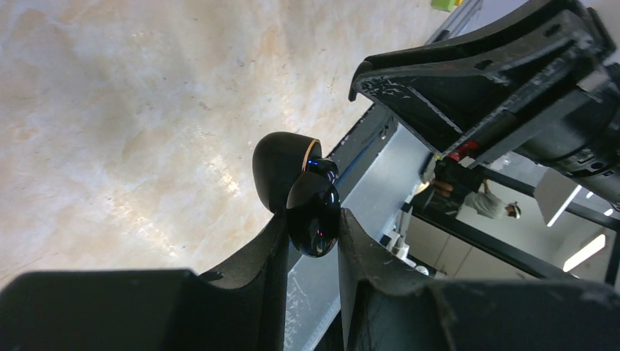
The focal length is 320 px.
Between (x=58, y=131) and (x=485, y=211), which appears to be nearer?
(x=58, y=131)

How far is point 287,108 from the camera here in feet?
0.924

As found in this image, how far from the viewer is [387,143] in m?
0.550

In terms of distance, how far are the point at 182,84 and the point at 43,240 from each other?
109 millimetres

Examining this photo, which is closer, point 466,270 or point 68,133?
point 68,133

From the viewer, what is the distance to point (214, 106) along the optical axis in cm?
21.3

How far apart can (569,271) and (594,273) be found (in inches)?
10.09

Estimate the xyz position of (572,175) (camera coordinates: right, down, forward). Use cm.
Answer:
(17.0, 0.0, 20.6)

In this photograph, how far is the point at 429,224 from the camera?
427.1cm

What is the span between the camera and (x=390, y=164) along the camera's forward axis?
621mm

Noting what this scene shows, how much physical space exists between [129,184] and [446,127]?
0.669 feet

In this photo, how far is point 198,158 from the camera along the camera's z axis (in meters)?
0.221

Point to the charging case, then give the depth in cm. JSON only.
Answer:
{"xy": [313, 213], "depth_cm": 12.8}

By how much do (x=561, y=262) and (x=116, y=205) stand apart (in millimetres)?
4963

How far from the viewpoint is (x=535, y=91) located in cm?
16.9

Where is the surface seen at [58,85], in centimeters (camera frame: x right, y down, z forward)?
(-11.3, -4.0, 13.7)

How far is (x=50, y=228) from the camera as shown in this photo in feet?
0.523

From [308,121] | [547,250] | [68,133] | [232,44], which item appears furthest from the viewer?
[547,250]
